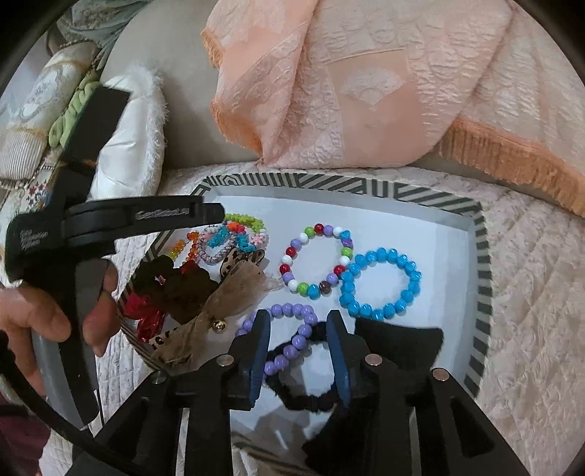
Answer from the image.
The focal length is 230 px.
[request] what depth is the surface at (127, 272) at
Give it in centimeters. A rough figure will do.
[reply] 30 cm
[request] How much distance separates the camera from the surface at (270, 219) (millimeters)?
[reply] 245 mm
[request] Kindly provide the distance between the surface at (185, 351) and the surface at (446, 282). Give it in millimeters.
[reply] 221 mm
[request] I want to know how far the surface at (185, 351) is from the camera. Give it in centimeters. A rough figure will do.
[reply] 16 cm
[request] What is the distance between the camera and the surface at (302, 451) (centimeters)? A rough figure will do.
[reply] 11 cm
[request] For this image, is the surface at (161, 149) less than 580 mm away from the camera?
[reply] yep
